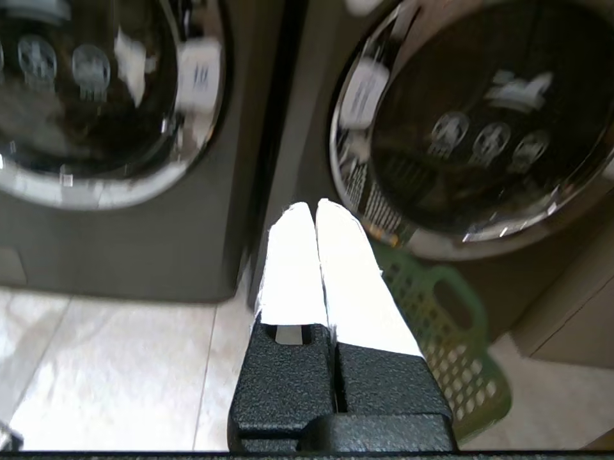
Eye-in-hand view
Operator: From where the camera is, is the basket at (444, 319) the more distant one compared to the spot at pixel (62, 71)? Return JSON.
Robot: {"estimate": true}
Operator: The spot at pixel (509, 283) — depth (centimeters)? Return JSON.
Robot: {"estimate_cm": 94}
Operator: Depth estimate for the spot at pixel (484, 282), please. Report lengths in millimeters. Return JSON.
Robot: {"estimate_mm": 927}
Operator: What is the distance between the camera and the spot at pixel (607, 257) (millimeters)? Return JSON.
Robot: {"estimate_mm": 903}
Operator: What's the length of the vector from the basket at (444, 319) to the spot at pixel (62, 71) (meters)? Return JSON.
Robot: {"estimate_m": 0.75}
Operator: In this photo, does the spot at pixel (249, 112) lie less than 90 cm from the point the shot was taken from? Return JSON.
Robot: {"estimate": true}
